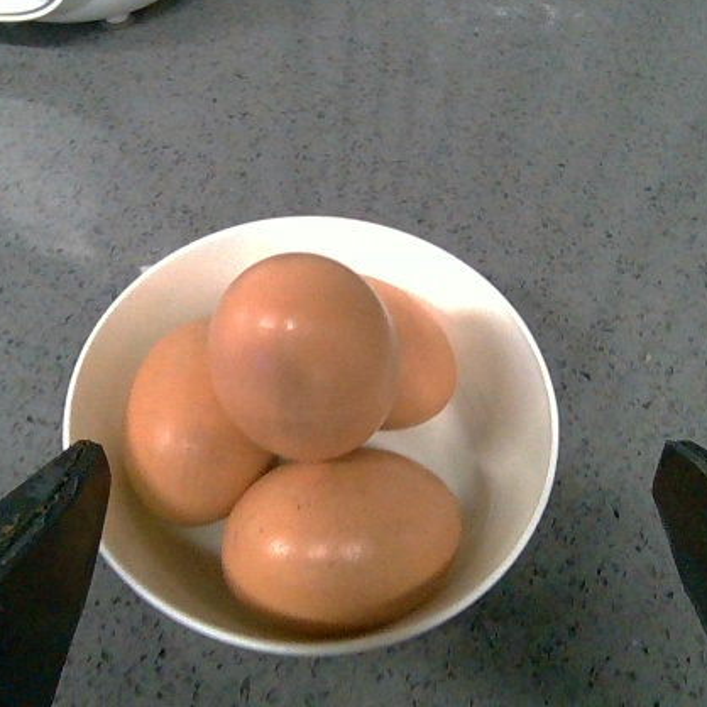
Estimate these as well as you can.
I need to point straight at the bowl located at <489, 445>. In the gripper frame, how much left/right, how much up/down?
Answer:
Right 39 millimetres, down 52 millimetres
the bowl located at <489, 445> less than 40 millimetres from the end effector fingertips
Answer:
No
